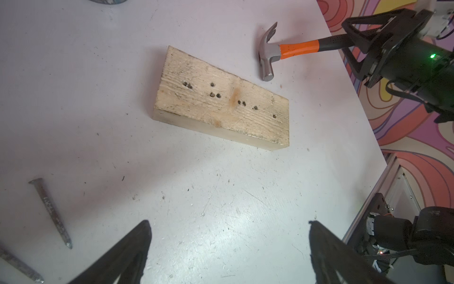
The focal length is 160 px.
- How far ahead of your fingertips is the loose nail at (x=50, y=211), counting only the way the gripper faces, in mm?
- 40 millimetres
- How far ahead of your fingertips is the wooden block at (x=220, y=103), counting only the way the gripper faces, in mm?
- 144 millimetres
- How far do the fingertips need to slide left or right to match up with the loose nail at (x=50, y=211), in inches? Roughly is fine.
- left 6 inches
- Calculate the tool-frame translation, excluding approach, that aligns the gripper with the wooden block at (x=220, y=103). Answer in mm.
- left 9 millimetres; up 34 millimetres
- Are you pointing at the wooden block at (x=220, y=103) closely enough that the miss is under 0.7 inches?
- no
